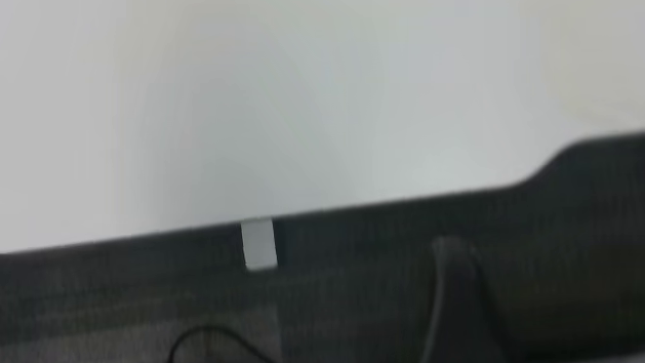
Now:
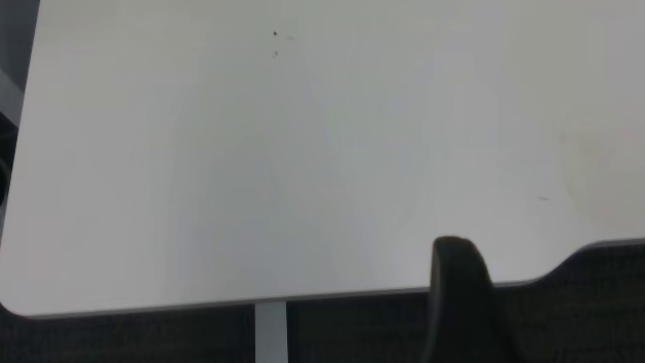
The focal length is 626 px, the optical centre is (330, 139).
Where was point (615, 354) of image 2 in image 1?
[588, 214]
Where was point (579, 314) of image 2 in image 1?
[554, 179]
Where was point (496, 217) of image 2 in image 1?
[477, 122]
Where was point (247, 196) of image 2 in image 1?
[216, 116]
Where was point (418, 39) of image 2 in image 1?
out of view
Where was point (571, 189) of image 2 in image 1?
[555, 87]
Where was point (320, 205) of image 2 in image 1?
[294, 122]
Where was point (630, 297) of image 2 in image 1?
[603, 160]
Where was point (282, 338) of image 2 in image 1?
[268, 224]
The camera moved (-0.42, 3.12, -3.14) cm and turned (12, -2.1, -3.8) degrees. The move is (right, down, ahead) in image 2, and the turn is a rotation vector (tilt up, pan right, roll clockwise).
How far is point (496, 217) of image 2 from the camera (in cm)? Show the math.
In image 1: (477, 122)
Lens distortion: small
Corrected for the turn = (477, 122) rotated by (-12, 2.1, 3.8) degrees = (501, 266)
Disparity in y = 266 - 217 = 49 px
Pixels from centre = 266 - 139 = 127 px
Depth = (focal length × move down - pixels from centre × move ahead) / disparity = (626 × 3.12 - 127 × (-3.14)) / 49 = (1953.12 - (-398.78)) / 49 = 2351.9 / 49 = 48.0 cm
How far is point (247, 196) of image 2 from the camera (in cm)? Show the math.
In image 1: (216, 116)
Lens distortion: small
Corrected for the turn = (216, 116) rotated by (-12, 2.1, 3.8) degrees = (236, 241)
Disparity in y = 241 - 196 = 45 px
Pixels from centre = 241 - 139 = 102 px
Depth = (focal length × move down - pixels from centre × move ahead) / disparity = (626 × 3.12 - 102 × (-3.14)) / 45 = (1953.12 - (-320.28)) / 45 = 2273.4 / 45 = 50.5 cm
